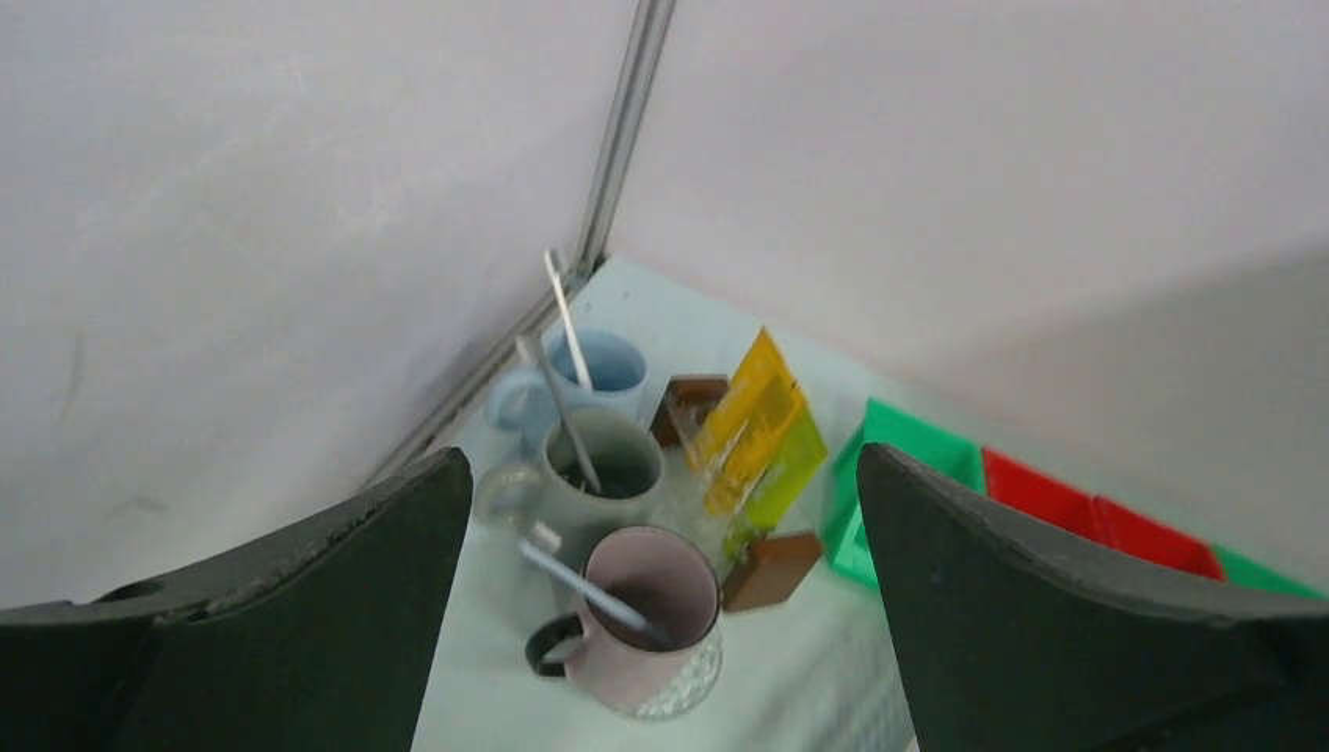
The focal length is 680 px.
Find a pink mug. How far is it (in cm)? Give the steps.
Position in the image: (648, 567)
Opposite edges: (595, 698), (699, 552)
Size in the image = √((699 − 595)² + (698 − 552)²) = 179 px
True size ≈ 11.3 cm
Depth = focal length × true size ÷ size in the image = 680 × 11.3 ÷ 179 = 42.9 cm
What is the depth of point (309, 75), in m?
0.316
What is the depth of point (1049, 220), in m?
0.711
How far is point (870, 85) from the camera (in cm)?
69.1
